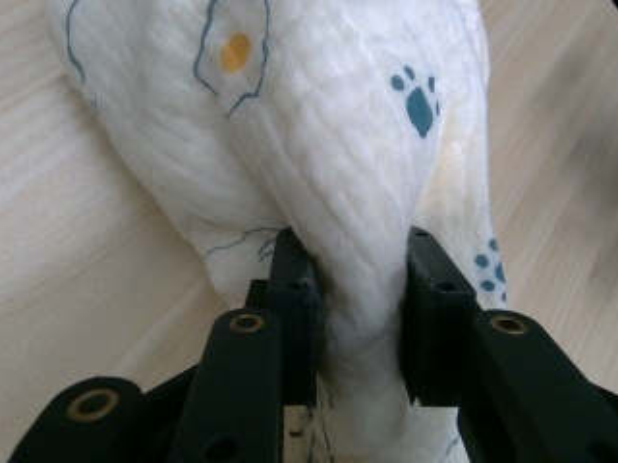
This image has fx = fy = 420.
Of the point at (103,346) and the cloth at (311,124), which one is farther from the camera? The point at (103,346)
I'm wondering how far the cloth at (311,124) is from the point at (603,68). 12.4 inches
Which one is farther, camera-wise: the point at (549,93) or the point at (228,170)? The point at (549,93)
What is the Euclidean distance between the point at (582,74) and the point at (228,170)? 11.4 inches
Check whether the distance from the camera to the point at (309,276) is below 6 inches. Yes
